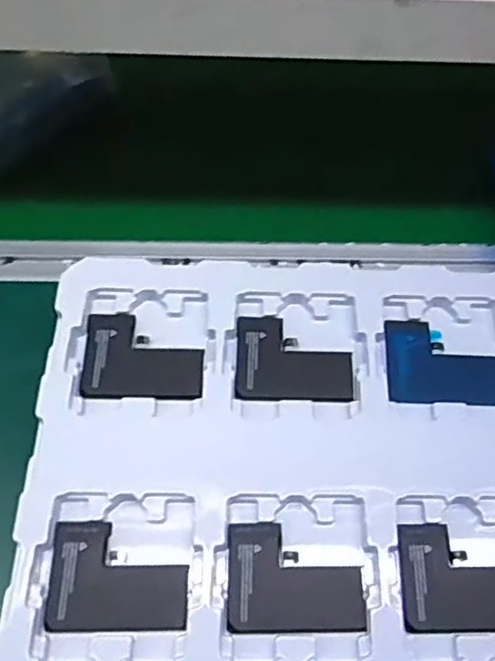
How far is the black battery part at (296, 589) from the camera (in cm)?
34.8
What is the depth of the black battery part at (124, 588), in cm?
34.2
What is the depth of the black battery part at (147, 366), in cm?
40.0
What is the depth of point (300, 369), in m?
0.40
